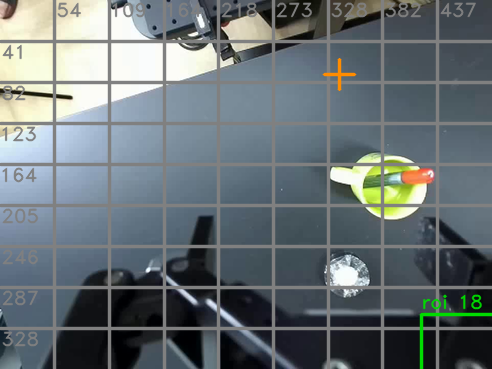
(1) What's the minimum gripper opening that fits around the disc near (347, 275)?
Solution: Approximately 2.9 in
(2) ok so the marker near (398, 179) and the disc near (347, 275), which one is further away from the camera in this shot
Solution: The disc
